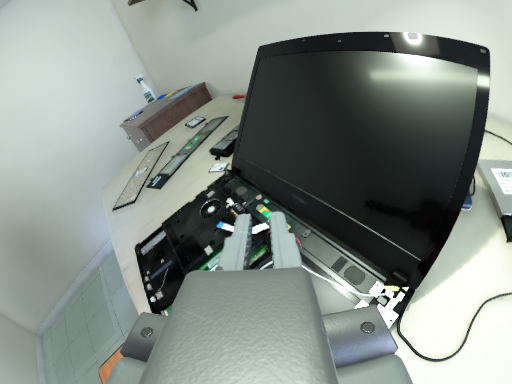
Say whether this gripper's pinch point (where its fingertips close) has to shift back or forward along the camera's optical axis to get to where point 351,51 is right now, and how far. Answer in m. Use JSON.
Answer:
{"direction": "forward", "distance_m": 0.028}

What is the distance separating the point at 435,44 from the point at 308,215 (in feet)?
0.845

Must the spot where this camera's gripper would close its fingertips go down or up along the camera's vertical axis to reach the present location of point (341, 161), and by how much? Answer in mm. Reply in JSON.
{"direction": "up", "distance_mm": 60}

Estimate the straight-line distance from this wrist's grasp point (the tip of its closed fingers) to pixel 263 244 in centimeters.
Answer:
12.2

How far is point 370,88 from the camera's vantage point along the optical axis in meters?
0.185

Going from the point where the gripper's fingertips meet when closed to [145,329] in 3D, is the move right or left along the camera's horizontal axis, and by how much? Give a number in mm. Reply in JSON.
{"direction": "left", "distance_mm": 39}

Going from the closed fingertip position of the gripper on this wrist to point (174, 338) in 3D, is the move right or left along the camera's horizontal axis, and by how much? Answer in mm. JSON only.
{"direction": "left", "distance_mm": 19}

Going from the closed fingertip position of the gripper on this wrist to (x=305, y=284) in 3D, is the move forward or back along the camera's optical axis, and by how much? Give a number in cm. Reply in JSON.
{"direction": "back", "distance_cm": 12.6}

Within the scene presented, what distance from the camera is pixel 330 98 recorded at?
0.228 metres

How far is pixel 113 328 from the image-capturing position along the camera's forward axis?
1.026 metres

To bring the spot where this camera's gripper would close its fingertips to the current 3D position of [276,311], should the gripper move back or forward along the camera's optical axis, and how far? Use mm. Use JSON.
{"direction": "back", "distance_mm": 132}

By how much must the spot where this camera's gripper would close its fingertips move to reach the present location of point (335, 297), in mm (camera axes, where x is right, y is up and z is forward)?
(77, -84, 17)

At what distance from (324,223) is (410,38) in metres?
0.242

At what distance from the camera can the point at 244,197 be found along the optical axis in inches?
13.20

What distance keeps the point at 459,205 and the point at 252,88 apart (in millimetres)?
361

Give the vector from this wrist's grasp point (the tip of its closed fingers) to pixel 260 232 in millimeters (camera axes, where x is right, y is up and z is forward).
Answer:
(2, -31, 113)

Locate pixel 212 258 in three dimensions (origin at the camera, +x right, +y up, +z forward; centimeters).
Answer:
(-6.3, -9.6, 28.6)

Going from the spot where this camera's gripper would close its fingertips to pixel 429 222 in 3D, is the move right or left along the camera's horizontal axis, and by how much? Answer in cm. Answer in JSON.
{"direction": "right", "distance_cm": 15.7}

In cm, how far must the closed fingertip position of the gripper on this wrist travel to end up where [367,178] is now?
12.5

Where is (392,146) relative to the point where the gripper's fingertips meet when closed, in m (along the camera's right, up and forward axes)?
(0.132, 0.070, 0.007)
